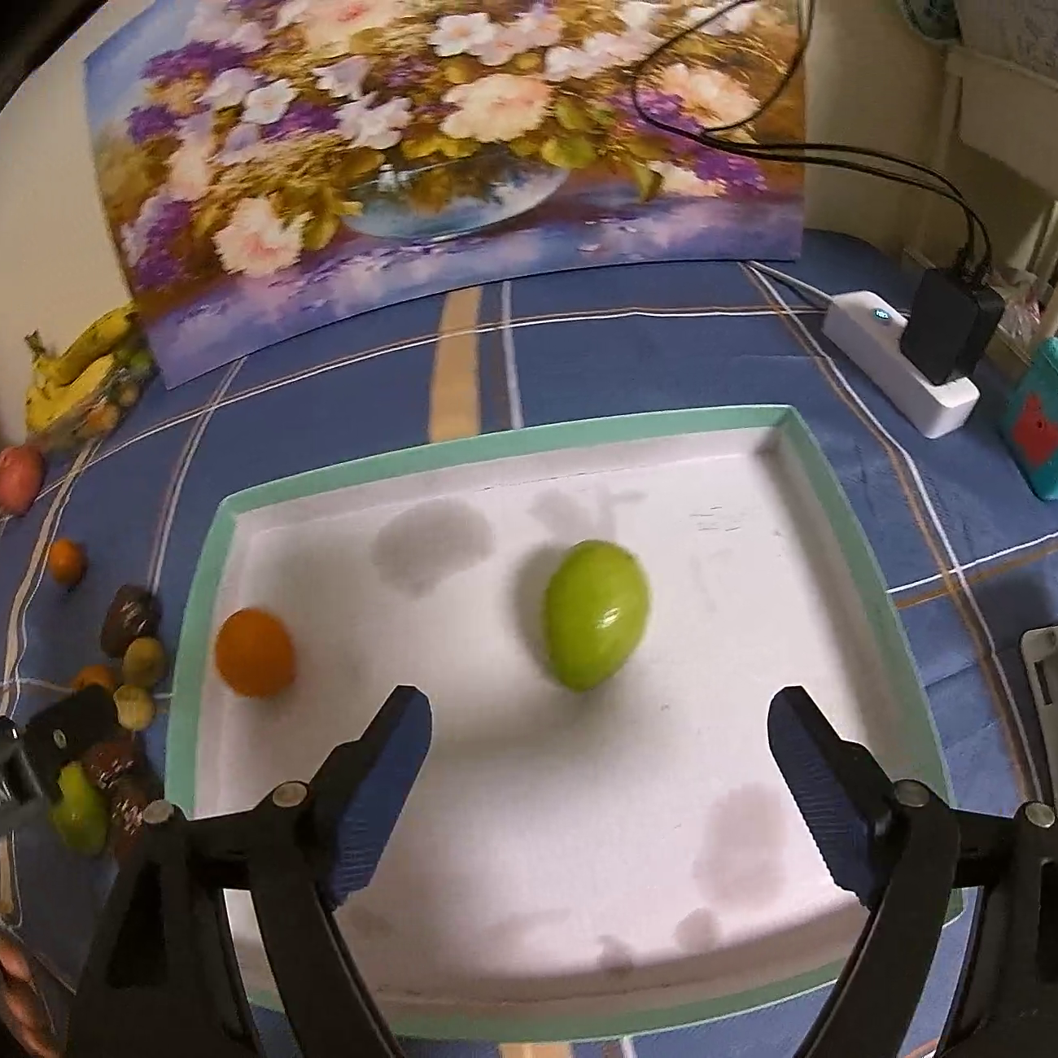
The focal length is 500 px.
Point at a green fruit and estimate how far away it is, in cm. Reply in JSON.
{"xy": [596, 601], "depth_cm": 16.3}
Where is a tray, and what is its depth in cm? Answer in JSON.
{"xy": [605, 861], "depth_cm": 14.9}
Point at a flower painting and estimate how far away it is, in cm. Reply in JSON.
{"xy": [374, 207], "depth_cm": 27.1}
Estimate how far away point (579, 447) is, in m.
0.22
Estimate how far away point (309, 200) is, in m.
0.25
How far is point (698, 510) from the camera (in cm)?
22.0
